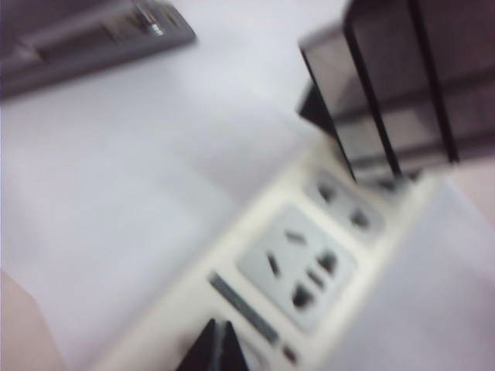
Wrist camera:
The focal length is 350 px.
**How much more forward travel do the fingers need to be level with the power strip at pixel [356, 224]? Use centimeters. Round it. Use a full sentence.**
For the fingertips to be even with the power strip at pixel [356, 224], the arm must advance 5 centimeters.

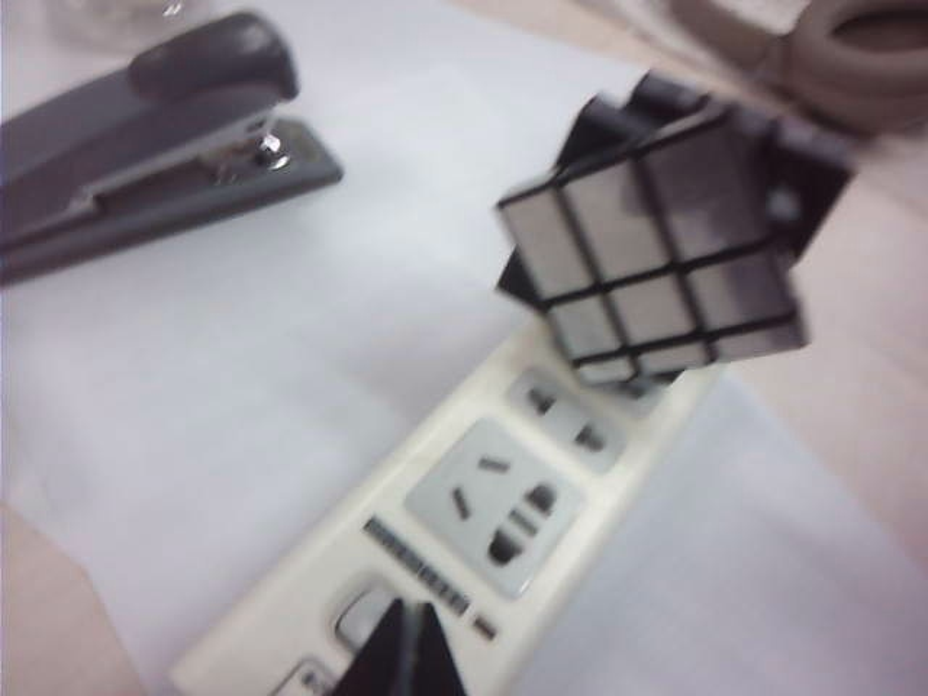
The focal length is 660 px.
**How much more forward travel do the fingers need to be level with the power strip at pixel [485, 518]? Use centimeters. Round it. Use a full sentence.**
For the fingertips to be even with the power strip at pixel [485, 518], the arm must advance 5 centimeters.

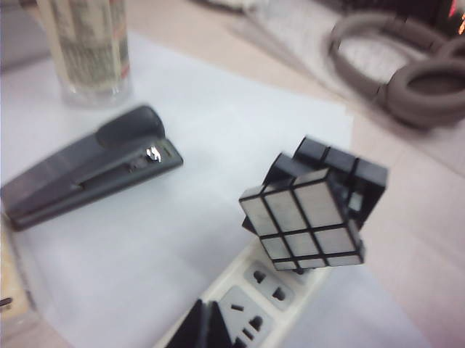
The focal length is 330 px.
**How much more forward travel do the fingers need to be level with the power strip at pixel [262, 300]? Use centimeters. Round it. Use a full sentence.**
For the fingertips to be even with the power strip at pixel [262, 300], the arm must advance 8 centimeters.

